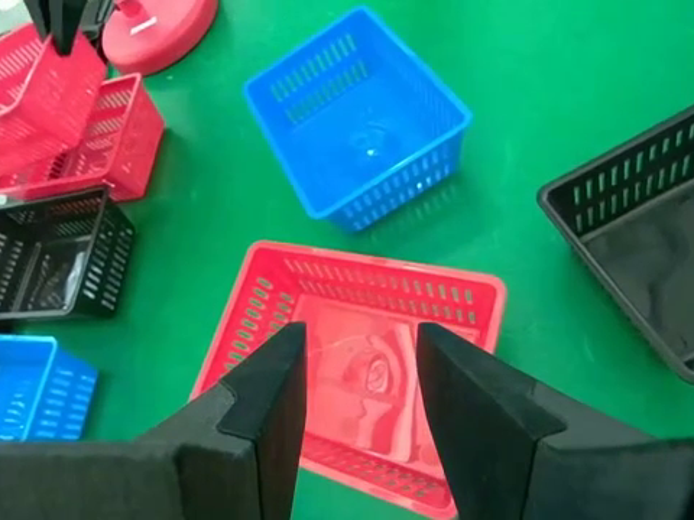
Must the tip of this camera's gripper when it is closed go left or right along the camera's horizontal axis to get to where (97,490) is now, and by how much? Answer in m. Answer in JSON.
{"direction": "left", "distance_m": 0.023}

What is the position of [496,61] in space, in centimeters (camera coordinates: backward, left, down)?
(-36.1, -11.3, -15.1)

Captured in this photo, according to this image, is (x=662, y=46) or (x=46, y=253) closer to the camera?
(x=662, y=46)

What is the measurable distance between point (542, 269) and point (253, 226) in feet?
0.701

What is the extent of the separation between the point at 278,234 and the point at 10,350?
0.227 meters

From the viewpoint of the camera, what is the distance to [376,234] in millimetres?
332

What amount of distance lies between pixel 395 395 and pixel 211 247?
0.637 feet

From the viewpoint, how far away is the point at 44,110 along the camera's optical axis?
333 millimetres

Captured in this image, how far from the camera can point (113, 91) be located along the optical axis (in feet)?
1.427

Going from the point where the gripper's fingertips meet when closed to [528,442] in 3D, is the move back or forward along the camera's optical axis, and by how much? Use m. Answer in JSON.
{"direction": "back", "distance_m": 0.050}

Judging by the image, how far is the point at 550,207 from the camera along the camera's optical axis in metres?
0.243

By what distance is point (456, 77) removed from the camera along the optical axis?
1.207 feet

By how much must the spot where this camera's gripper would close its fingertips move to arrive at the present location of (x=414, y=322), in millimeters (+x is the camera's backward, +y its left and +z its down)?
(-184, -37, 19)

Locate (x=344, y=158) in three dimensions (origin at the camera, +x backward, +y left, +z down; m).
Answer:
(-0.370, 0.002, -0.080)

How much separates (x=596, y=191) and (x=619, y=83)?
0.371 ft

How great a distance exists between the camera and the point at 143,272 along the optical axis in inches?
15.50

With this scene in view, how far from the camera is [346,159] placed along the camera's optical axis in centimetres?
36.8

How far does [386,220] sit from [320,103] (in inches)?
5.14

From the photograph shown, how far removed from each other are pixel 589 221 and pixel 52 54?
39.0 centimetres

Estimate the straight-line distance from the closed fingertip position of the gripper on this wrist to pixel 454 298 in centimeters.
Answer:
15.5

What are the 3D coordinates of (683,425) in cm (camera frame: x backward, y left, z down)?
(-23.1, -16.1, 7.9)

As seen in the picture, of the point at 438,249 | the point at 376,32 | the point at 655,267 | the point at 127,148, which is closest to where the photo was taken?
the point at 655,267

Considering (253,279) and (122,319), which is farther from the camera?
(122,319)

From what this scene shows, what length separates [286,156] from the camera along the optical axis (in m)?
0.327

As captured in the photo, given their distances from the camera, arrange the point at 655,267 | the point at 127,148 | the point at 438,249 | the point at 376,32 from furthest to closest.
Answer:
the point at 127,148
the point at 376,32
the point at 438,249
the point at 655,267

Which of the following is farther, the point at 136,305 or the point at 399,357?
the point at 136,305

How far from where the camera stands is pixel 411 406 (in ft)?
0.894
